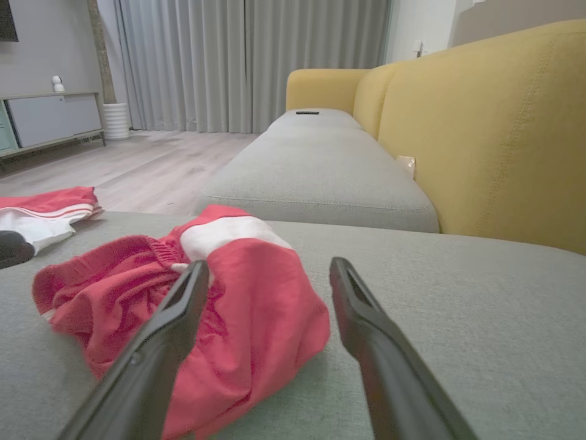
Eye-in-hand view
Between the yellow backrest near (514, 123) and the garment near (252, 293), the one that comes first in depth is the garment.
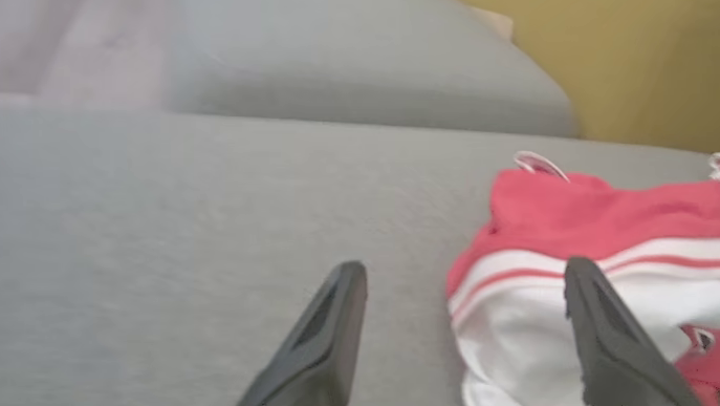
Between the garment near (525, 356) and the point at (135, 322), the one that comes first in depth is the garment near (525, 356).
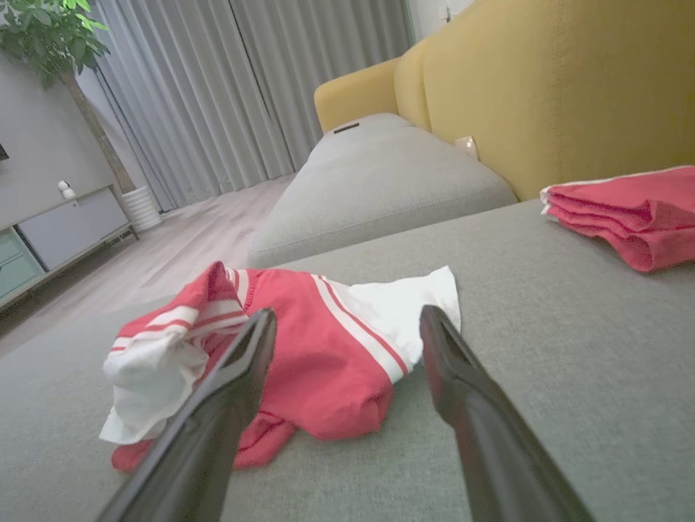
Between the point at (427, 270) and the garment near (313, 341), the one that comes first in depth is the garment near (313, 341).
